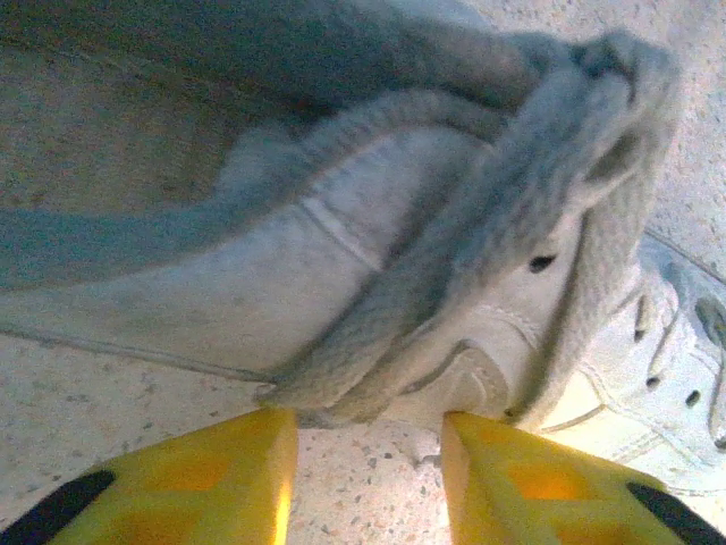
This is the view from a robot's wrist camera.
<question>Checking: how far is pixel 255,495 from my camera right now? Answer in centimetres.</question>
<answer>6.6 centimetres</answer>
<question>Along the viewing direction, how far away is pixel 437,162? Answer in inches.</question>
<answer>2.9 inches</answer>
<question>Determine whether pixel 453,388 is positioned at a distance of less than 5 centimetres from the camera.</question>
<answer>Nope</answer>
